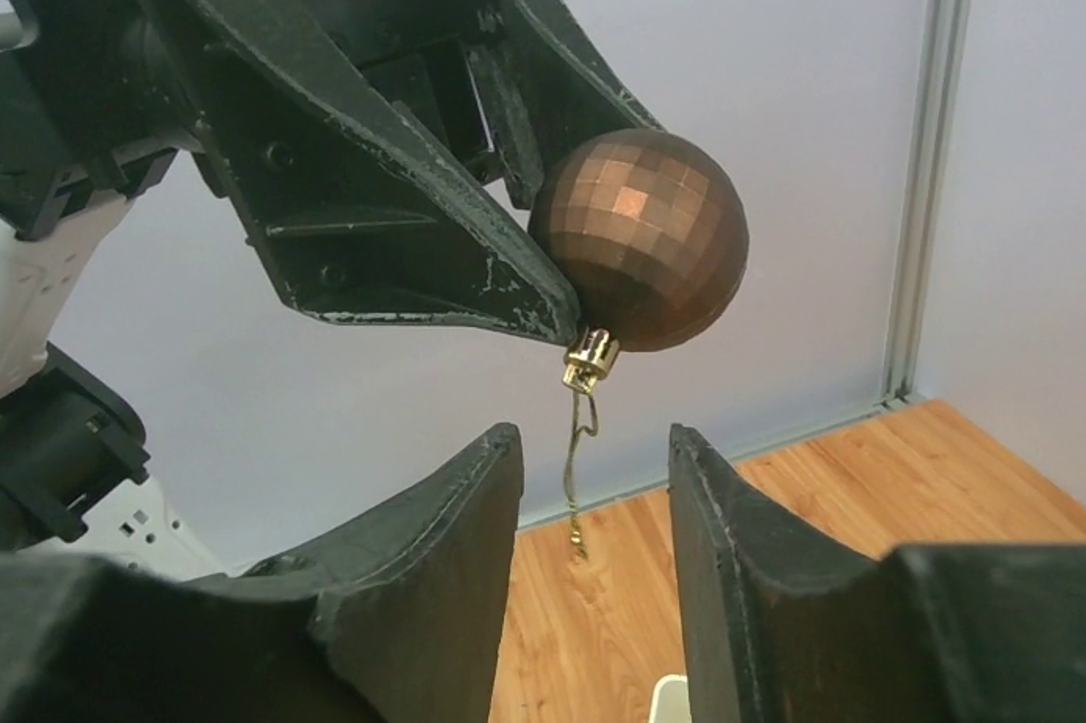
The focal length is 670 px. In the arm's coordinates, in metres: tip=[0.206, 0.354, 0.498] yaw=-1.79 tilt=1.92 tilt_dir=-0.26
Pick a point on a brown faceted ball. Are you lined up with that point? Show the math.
Brown faceted ball: at (637, 216)
Going straight down, the gripper lands at: (592, 441)
Gap right in the picture ~ 0.015 m
Gap up in the picture ~ 0.003 m
Picture right, in the arm's axes = (cos(yaw), sin(yaw)) = (cos(-1.79), sin(-1.79)) = (-0.217, -0.976)
Picture up, in the arm's axes = (-sin(yaw), cos(yaw)) = (0.976, -0.217)
Move = gap right * picture right + gap up * picture up = 0.015 * (-0.217, -0.976) + 0.003 * (0.976, -0.217) = (0.000, -0.015) m
New position = tip + move = (0.206, 0.354) + (0.000, -0.015) = (0.206, 0.339) m
Distance to move = sqrt(0.000**2 + (-0.015)**2) = 0.015 m
Lined up (within 0.02 m)? 0.015 < 0.02, so yes
